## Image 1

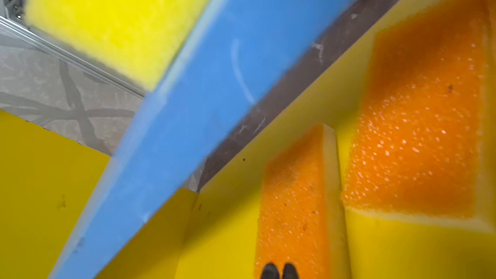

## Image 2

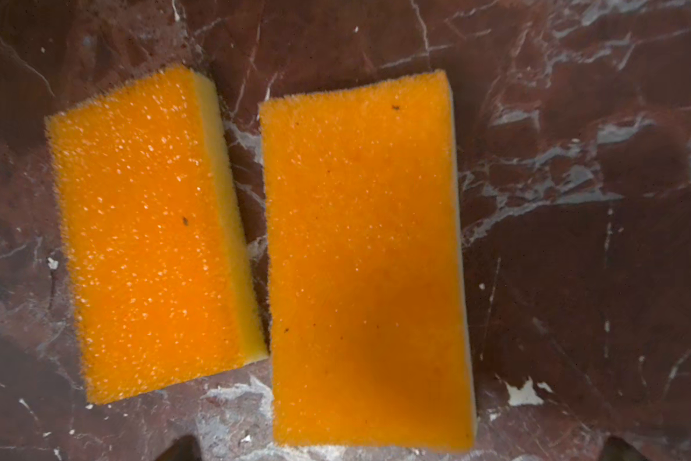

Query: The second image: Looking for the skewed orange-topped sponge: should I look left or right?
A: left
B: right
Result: A
